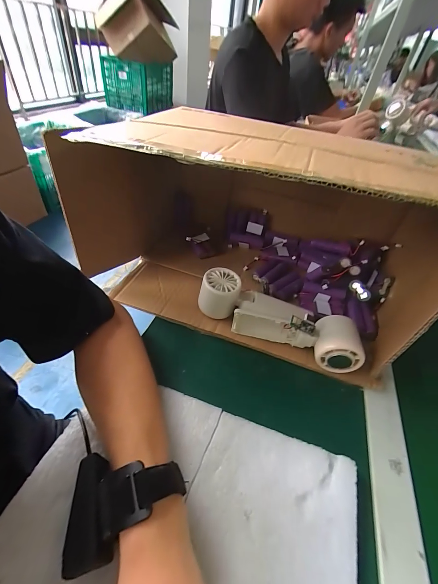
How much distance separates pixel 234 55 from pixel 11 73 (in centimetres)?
215.7

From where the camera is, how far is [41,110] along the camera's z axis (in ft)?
6.697

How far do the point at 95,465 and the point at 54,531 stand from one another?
0.176 feet

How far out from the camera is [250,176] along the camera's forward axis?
451 millimetres

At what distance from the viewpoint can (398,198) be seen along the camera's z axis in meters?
0.201

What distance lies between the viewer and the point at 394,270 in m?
0.409

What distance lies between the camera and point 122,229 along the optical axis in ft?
1.332

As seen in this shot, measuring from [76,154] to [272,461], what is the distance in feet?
1.253

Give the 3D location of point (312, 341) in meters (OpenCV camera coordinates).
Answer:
(0.121, 0.065, 0.344)

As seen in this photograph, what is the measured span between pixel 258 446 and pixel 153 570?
0.134 metres

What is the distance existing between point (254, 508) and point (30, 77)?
9.630 feet

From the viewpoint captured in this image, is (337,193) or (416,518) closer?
(416,518)

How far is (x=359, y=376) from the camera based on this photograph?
1.125ft

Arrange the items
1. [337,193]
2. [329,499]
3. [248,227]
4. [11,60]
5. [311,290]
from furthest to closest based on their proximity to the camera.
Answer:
[11,60] → [248,227] → [337,193] → [311,290] → [329,499]

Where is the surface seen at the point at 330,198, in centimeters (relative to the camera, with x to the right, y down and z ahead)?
(19.8, -16.6, 47.1)

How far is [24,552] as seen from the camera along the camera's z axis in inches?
7.87

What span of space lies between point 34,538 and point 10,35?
276.2cm

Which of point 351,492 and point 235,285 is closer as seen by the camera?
point 351,492

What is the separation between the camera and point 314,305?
426 mm

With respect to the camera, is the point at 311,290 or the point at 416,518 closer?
the point at 416,518

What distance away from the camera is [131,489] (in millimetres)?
181

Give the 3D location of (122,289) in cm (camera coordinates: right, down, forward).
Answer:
(-15.0, -0.4, 41.1)

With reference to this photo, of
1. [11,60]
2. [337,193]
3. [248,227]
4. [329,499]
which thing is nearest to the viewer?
[329,499]
